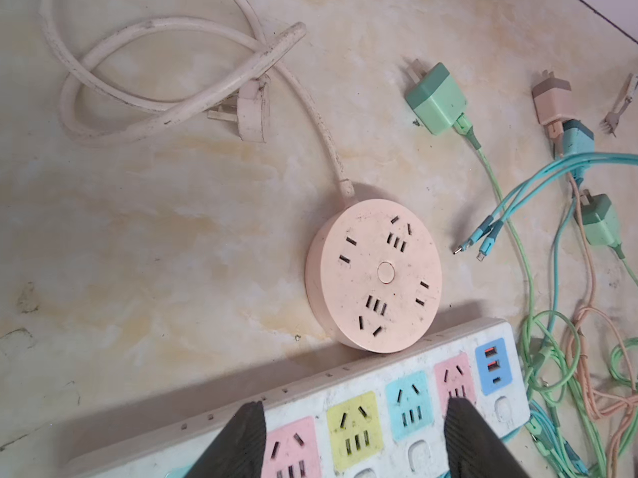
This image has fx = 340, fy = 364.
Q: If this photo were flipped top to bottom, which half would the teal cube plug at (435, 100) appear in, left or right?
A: right
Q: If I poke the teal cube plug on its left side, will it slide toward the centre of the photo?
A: no
